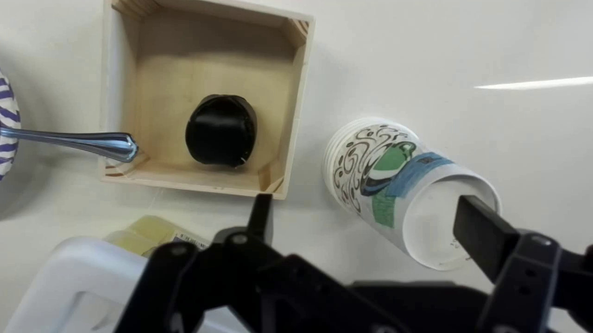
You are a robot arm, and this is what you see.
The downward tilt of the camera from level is 74°.
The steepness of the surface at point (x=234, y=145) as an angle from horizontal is 9°.
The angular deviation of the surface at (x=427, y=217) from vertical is 87°.
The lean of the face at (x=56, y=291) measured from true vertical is 87°.
